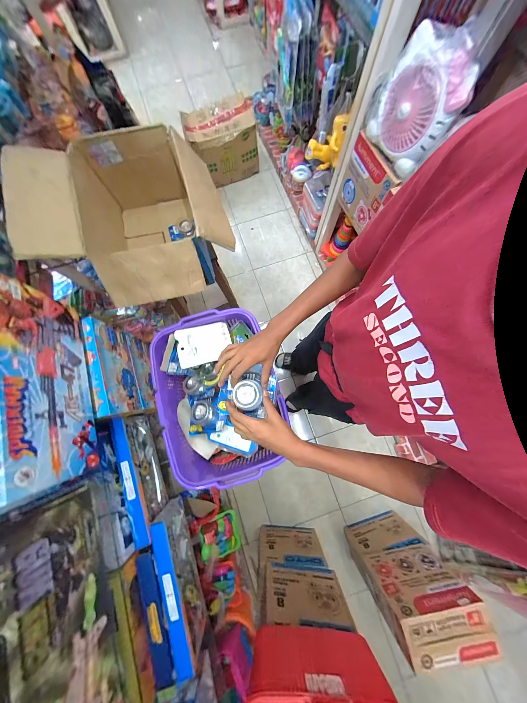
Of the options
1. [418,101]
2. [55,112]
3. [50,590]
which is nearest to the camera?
[50,590]

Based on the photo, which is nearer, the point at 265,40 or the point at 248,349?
the point at 248,349

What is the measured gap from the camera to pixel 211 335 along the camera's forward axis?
23.63 inches

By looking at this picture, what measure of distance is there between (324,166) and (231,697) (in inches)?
88.07

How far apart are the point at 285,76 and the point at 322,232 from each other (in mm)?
743

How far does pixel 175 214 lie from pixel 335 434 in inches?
55.08

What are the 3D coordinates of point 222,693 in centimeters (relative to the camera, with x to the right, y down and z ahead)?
(-14.0, 115.6, 75.3)

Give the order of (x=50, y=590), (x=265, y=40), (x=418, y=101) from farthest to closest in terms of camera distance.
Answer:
(x=265, y=40)
(x=418, y=101)
(x=50, y=590)

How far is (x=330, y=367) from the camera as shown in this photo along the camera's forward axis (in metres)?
0.495

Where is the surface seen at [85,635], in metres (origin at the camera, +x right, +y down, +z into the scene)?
(-0.318, 0.506, 0.397)

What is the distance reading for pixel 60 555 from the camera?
1.320 feet

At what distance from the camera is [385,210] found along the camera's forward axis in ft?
0.940

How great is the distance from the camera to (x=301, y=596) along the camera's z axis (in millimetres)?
824

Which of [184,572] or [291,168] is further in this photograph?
[291,168]

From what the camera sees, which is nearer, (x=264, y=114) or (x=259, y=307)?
(x=259, y=307)

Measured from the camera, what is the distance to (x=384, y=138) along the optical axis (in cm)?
75.1

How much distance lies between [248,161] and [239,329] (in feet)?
5.708

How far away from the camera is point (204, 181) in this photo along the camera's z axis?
698 mm

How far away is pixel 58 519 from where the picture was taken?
1.371 ft

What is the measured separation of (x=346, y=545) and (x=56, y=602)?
5.161 feet

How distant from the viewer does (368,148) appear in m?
0.812

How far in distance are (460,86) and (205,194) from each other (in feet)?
2.281

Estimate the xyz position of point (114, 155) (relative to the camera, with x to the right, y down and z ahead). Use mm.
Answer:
(-480, -630, 717)
